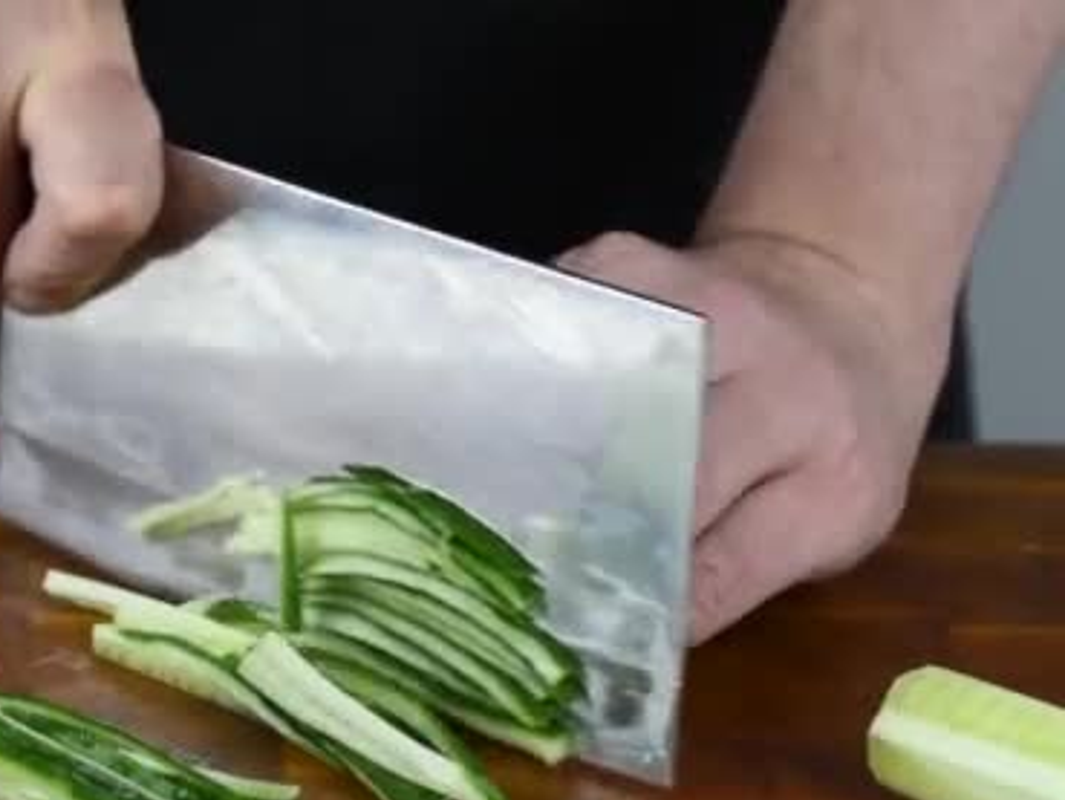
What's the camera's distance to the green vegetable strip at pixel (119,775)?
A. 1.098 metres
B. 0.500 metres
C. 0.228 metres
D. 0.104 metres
A
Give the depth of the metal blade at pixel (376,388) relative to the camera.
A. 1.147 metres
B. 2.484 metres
A
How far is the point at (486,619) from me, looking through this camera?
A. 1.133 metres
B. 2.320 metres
A
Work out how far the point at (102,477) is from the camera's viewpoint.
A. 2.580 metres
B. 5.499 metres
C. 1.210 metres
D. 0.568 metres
C
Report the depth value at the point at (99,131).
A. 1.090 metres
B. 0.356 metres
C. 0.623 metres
A
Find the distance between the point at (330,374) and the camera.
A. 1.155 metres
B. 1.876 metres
A
